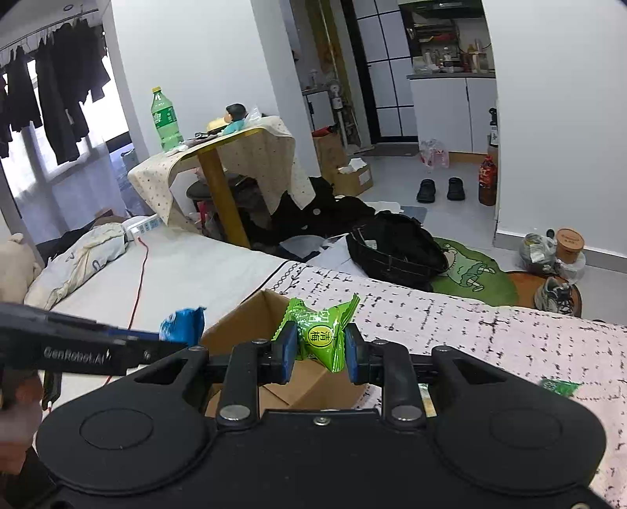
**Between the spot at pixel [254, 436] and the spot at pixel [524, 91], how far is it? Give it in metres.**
About 1.245 m.

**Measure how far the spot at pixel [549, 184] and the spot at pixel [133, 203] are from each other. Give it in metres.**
About 3.083 m.

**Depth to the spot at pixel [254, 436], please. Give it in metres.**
About 0.049 m.

